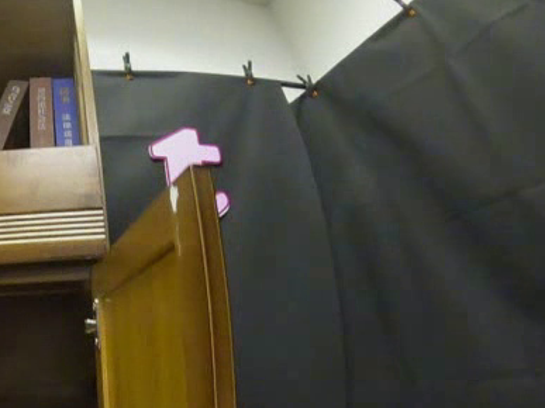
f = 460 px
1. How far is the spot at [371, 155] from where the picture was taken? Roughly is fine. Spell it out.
one hundred twenty-nine centimetres
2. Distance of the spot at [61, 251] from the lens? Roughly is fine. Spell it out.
forty-three centimetres
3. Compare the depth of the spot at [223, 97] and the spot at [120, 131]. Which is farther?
the spot at [223, 97]
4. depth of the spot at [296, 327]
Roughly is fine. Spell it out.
one hundred eighteen centimetres
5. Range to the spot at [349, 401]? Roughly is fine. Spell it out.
one hundred sixteen centimetres
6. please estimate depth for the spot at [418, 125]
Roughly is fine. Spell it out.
one hundred fourteen centimetres
